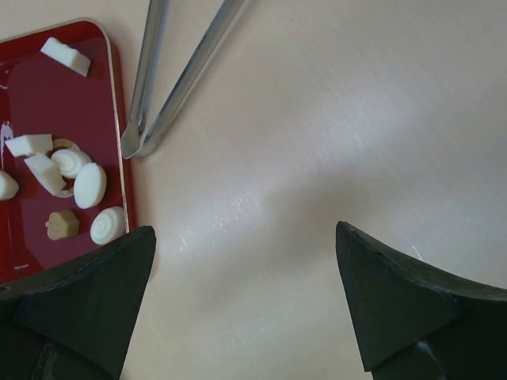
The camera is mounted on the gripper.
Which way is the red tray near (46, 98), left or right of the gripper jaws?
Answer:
Left.
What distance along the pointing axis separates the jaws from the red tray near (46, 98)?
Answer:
~17.9 centimetres.
